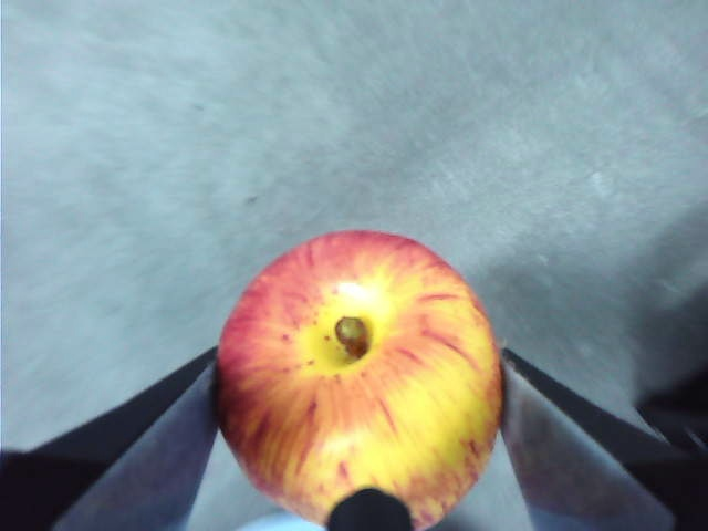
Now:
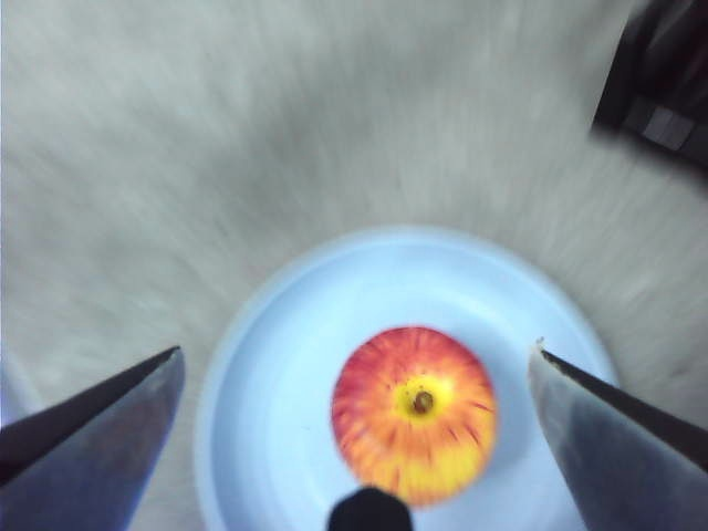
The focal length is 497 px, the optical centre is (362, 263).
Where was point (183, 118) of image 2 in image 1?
[160, 217]
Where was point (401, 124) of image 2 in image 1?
hidden
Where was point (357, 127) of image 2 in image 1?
hidden
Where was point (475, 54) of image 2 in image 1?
[539, 236]
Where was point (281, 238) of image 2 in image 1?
hidden
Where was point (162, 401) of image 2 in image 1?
on the gripper
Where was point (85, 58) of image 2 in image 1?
[46, 71]
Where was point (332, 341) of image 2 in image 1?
out of view
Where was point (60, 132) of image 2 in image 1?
[7, 189]
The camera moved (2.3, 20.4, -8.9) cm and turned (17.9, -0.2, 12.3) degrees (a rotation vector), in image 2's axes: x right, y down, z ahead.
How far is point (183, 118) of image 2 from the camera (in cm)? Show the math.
Match in image 1: (160, 217)
Lens distortion: small
With the camera's turn undone = (160, 217) rotated by (-17.9, 0.2, -12.3) degrees = (167, 419)
Parallax in y = 419 - 118 = 301 px
Pixels from centre = 419 - 263 = 156 px
Depth = (focal length · move down - pixels from centre · move ahead) / parallax = (497 · 20.4 - 156 · (-8.9)) / 301 = (10138.8 - (-1388.4)) / 301 = 11527.2 / 301 = 38.3 cm
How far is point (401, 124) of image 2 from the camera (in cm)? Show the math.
Match in image 1: hidden, so can't triangulate
Depth by eye ≈ 35.2 cm
